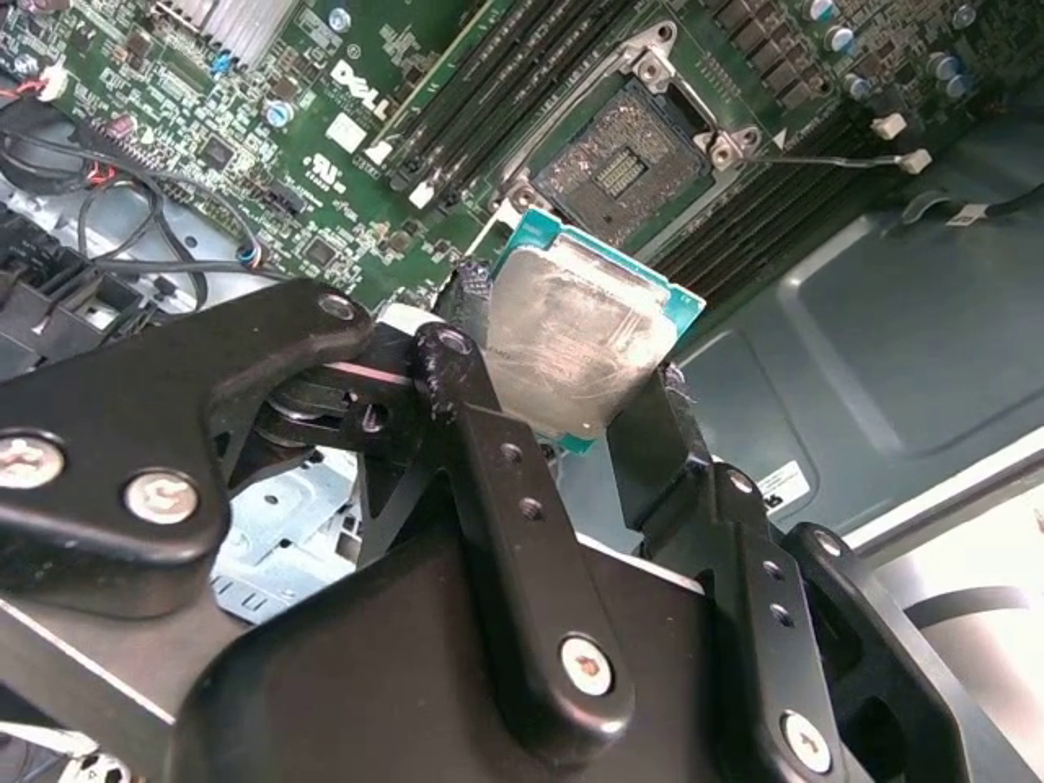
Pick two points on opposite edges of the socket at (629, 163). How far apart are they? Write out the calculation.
Real size ≈ 5.0 cm
Endpoints: (589, 124), (670, 204)
Size in the image = √((670 − 589)² + (204 − 124)²) = 114 px
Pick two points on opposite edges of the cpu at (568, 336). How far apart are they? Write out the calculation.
Real size ≈ 4.1 cm
Endpoints: (489, 292), (645, 379)
Size in the image = √((645 − 489)² + (379 − 292)²) = 179 px
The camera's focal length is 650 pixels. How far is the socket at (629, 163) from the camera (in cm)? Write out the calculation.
Distance = focal length × real size ÷ size in the image = 650 × 5.0 ÷ 114 = 28.5 cm
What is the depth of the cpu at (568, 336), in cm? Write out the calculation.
Distance = focal length × real size ÷ size in the image = 650 × 4.1 ÷ 179 = 14.9 cm
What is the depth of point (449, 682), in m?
0.06
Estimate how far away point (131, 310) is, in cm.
25.8
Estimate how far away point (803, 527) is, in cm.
11.5
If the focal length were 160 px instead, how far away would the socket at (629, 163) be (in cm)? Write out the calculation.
Distance = focal length × real size ÷ size in the image = 160 × 5.0 ÷ 114 = 7.0 cm
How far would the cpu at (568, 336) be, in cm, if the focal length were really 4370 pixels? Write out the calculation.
Distance = focal length × real size ÷ size in the image = 4370 × 4.1 ÷ 179 = 100.1 cm
